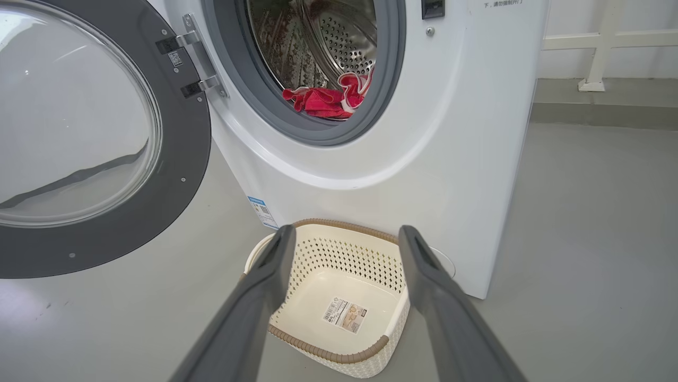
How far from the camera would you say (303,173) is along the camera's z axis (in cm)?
50.8

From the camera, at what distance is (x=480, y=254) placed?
0.383 m

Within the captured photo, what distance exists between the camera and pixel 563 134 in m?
0.758

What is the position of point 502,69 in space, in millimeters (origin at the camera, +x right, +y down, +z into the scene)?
(148, -109, 230)

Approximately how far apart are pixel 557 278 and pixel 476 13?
0.481 m

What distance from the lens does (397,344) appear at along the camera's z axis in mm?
436

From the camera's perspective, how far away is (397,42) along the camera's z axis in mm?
277

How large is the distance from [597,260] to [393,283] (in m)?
0.381

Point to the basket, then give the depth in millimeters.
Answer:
[339, 356], 321 millimeters

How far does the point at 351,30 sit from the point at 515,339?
669 mm

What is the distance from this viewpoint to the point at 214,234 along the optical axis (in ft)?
2.684

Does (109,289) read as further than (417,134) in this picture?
Yes

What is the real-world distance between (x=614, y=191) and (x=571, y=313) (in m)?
0.361

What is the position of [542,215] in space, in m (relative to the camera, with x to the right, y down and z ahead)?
(0.453, 0.056, 0.567)

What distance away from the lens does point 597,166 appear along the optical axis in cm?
63.7

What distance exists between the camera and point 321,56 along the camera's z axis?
0.619 metres

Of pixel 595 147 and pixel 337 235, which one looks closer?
pixel 337 235

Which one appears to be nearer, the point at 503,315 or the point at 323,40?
the point at 503,315

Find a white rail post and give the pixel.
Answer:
(599, 48)
